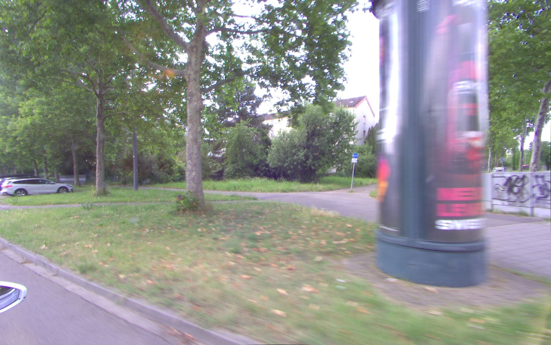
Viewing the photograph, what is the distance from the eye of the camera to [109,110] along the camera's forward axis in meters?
18.1

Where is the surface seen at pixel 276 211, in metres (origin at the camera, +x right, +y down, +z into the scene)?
(0.03, 1.22, 10.70)

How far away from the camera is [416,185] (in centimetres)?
380

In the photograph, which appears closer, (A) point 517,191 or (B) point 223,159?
(A) point 517,191

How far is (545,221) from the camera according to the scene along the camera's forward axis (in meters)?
8.41

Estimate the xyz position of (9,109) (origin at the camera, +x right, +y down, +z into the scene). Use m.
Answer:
(-26.78, -6.62, 28.39)

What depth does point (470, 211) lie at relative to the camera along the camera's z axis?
371 cm

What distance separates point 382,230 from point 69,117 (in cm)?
2523

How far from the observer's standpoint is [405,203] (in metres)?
3.93

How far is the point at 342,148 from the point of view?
31529mm

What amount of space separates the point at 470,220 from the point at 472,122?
1.23m

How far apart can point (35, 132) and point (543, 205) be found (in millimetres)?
35274

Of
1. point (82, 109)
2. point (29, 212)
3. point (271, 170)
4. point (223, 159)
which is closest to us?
point (29, 212)

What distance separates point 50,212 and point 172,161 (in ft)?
92.3

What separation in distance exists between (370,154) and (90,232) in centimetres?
4252

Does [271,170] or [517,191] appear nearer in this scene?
[517,191]

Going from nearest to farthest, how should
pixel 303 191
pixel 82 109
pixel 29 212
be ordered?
pixel 29 212 < pixel 303 191 < pixel 82 109

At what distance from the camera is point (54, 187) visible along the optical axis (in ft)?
78.2

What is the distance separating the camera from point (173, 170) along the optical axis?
3940cm

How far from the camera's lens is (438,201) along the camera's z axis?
12.2 feet

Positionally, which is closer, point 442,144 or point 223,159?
point 442,144

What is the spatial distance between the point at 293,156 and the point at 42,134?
21102 mm

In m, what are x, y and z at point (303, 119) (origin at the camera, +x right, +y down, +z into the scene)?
(2.50, -5.03, 25.24)
